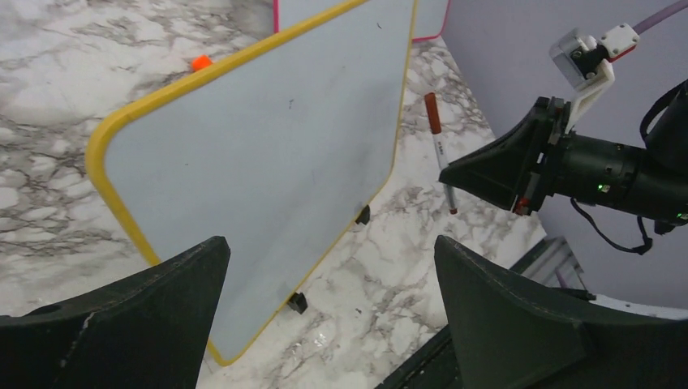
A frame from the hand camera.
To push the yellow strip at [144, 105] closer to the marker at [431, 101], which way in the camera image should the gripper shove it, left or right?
Right.
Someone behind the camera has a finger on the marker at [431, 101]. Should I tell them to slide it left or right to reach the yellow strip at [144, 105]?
Left.
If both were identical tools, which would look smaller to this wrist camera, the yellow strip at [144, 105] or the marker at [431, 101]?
The marker.
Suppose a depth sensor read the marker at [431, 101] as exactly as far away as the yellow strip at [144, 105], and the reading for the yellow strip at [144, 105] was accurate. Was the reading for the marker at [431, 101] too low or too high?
Too low.
